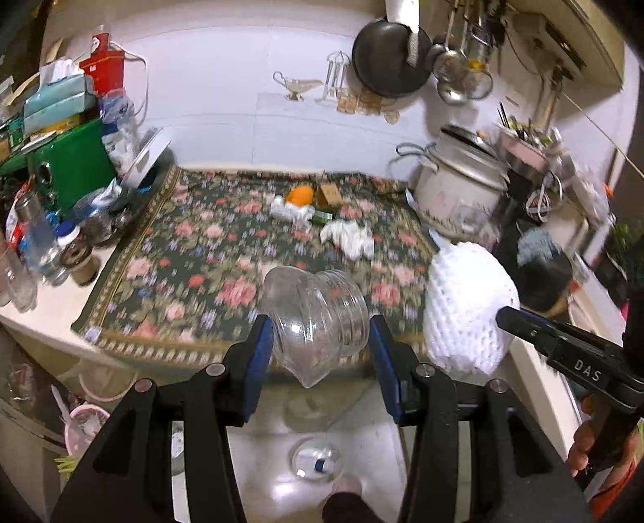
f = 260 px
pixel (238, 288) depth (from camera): 0.398 m.
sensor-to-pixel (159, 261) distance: 0.403 m.
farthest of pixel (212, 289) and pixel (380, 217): Pixel (380, 217).
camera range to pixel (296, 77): 0.524 m.
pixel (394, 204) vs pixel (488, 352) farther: Pixel (394, 204).
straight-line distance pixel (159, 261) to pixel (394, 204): 0.630 m.
